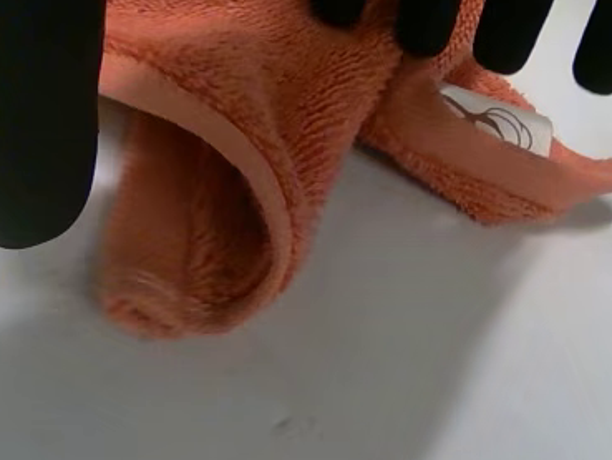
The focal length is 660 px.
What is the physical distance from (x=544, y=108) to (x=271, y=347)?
0.189 metres

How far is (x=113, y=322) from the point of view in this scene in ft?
0.385

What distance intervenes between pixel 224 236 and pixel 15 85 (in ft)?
0.210

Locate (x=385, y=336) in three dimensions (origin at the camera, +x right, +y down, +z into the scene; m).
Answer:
(0.017, 0.023, 0.141)

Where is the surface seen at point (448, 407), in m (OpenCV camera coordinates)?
(0.029, 0.036, 0.135)

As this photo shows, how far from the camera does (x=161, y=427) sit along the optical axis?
10.8 centimetres

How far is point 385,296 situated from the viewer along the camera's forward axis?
0.149 metres

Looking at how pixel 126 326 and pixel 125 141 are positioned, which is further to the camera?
pixel 125 141

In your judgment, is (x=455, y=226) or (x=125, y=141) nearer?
(x=125, y=141)

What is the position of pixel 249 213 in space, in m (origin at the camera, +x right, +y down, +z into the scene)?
(-0.011, -0.004, 0.136)

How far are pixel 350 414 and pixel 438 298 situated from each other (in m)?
0.044

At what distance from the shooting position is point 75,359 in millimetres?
110

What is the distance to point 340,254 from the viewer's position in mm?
153

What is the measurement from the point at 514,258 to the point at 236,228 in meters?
0.087

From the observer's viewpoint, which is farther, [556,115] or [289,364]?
[556,115]

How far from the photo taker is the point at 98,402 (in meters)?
0.107

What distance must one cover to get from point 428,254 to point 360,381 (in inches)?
1.89

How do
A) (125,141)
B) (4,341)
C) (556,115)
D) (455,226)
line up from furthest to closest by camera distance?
1. (556,115)
2. (455,226)
3. (125,141)
4. (4,341)

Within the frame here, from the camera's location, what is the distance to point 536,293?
0.174 metres

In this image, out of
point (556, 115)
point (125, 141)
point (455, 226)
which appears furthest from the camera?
point (556, 115)

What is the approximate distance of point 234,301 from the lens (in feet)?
0.412

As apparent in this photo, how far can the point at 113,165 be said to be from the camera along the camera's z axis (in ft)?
0.454

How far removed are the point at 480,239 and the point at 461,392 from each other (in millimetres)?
54
